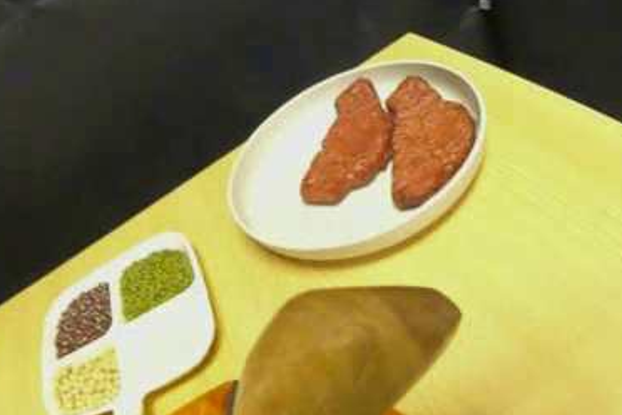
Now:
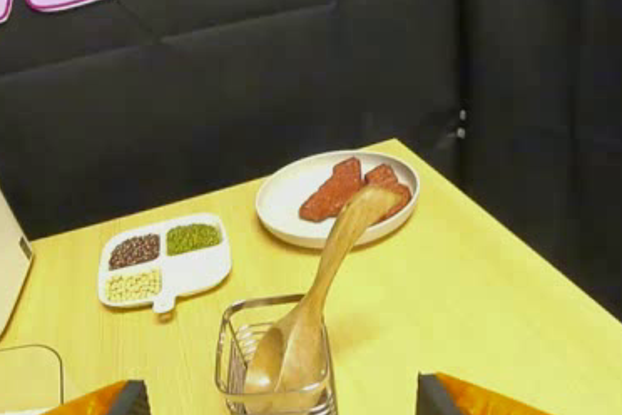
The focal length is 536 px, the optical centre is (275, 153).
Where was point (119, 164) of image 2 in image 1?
[52, 183]
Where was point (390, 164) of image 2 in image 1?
[420, 75]
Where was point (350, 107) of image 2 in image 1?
[337, 6]
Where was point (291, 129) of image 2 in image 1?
[264, 66]
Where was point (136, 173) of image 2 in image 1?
[78, 187]
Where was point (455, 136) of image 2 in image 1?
[479, 9]
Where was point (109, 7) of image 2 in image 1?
out of view
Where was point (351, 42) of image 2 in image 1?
out of view
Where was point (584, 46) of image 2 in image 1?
out of view
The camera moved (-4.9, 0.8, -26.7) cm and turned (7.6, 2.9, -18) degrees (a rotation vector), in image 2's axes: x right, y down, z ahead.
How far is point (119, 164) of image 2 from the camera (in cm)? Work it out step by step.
In image 1: (52, 183)
Lens distortion: too large to triangulate
Depth ≈ 83.1 cm
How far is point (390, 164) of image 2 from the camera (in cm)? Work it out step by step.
In image 1: (420, 75)
Lens distortion: too large to triangulate
Depth ≈ 70.3 cm
